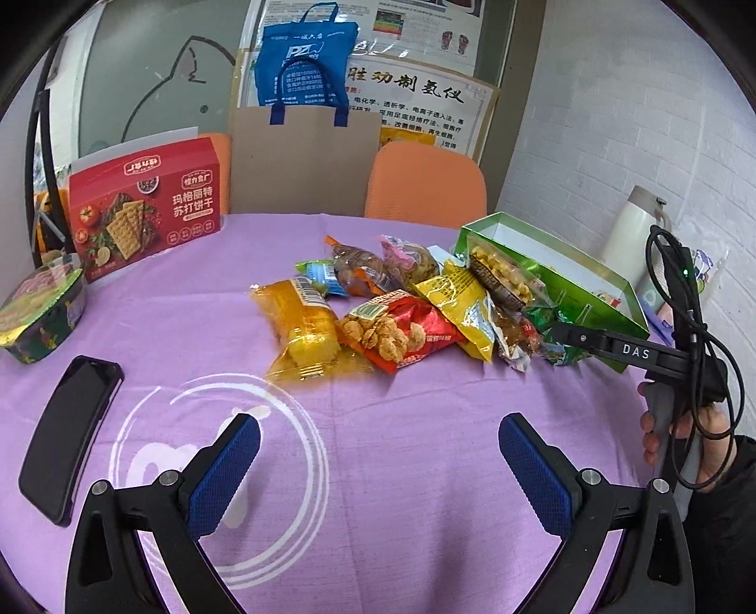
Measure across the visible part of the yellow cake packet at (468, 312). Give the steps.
True span ≈ 7.6 cm
Edge pixels: (439, 275), (494, 344)
Span in the image = √((494 − 439)² + (344 − 275)²) = 88 px
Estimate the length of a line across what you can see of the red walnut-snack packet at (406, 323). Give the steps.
True span ≈ 7.2 cm
Edge pixels: (354, 349), (437, 309)
Span in the image = √((437 − 354)² + (349 − 309)²) = 92 px
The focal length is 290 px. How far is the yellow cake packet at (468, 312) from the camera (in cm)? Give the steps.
Depth = focal length × true span / span in the image = 290 × 7.6 / 88 = 25.0 cm
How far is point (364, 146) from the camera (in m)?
0.705
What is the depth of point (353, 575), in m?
0.109
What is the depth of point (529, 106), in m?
0.780
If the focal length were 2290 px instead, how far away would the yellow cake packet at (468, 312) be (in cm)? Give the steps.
Depth = focal length × true span / span in the image = 2290 × 7.6 / 88 = 197.8 cm
